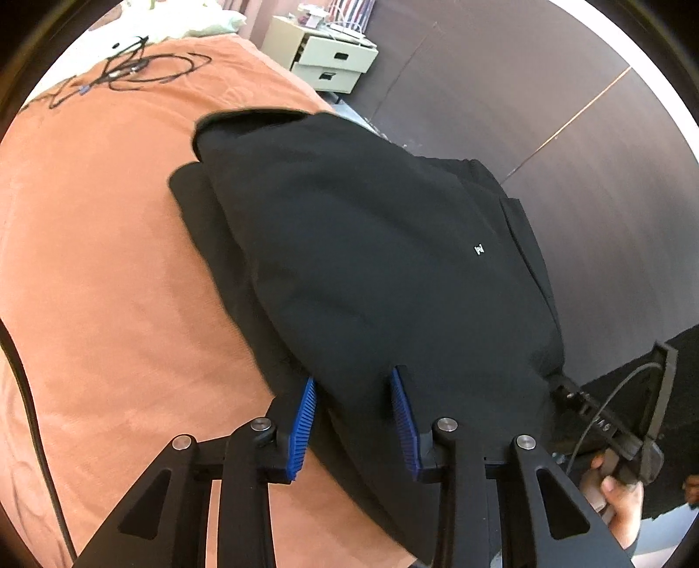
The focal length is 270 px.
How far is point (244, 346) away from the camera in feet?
0.559

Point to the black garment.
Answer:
[371,244]

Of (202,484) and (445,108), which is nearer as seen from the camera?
(202,484)

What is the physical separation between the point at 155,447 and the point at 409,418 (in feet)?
0.516

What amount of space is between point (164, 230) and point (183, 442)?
0.591 ft

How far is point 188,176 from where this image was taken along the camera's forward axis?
179 millimetres

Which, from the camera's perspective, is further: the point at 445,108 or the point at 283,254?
the point at 445,108

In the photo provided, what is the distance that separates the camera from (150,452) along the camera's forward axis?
0.114 meters

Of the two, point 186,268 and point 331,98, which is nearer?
point 186,268

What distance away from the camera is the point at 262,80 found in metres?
0.331

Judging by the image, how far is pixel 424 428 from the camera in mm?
77

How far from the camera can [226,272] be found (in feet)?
0.551

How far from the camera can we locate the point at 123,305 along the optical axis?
14.1cm

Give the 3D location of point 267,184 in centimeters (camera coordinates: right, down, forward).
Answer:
(-4.4, -6.1, 12.5)

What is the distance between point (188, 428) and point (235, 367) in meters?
0.054

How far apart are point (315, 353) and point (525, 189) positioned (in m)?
1.129

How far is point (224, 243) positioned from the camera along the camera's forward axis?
0.170m

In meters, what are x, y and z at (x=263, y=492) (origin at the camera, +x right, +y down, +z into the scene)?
(-0.023, 0.050, 0.055)

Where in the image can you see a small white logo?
[479,250]
